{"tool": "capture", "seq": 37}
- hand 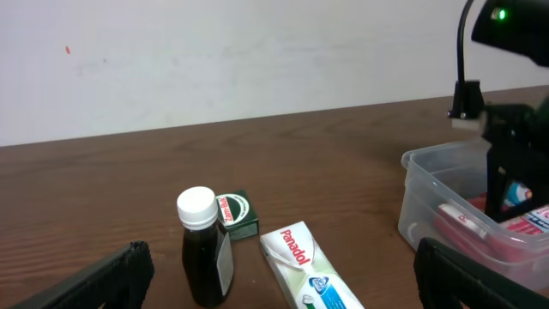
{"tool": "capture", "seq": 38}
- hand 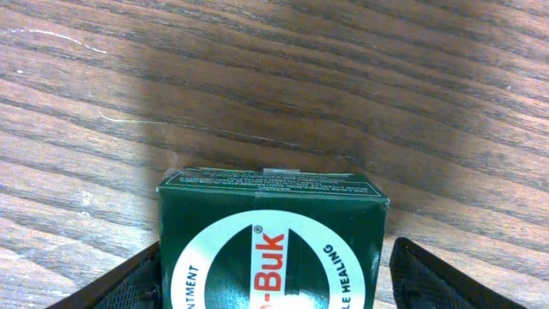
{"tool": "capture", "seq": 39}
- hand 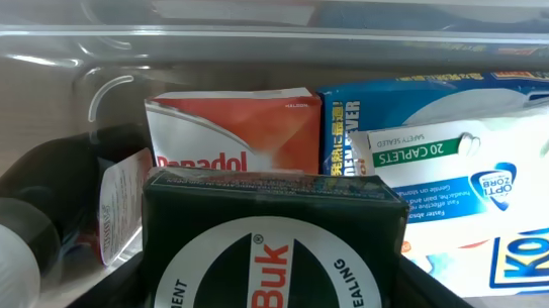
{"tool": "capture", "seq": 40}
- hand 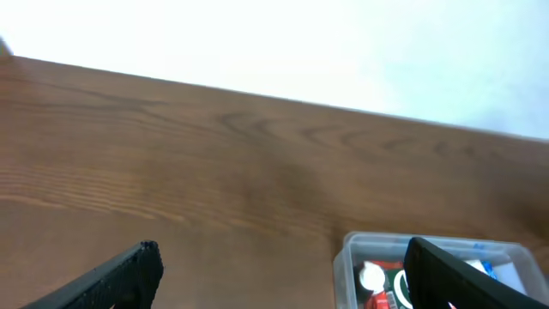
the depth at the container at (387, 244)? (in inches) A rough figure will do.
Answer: 18
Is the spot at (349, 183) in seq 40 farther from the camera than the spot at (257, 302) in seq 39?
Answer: yes
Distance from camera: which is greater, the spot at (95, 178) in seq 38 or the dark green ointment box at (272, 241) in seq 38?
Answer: spot at (95, 178) in seq 38
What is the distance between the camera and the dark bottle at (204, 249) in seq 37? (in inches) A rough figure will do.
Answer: 9
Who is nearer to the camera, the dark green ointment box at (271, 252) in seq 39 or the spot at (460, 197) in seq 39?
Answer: dark green ointment box at (271, 252) in seq 39
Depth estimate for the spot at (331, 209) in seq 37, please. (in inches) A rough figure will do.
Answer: 14
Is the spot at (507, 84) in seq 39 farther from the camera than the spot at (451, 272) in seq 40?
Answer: yes
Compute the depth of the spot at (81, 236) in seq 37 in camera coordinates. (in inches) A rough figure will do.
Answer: 13
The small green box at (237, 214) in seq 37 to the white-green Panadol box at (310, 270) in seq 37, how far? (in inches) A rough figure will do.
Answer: 4
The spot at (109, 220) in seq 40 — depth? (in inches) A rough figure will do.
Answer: 19
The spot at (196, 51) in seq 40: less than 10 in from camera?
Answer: no
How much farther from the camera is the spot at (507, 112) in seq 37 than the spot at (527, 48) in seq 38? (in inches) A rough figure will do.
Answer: 6
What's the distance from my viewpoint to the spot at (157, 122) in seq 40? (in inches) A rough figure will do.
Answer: 24
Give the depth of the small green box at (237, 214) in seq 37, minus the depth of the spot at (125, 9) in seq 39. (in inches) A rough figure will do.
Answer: 7
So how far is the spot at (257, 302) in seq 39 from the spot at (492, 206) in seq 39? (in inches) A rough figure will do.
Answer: 4
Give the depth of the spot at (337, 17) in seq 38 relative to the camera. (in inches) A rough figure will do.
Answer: 3
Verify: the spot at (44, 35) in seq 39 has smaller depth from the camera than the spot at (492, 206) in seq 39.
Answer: no
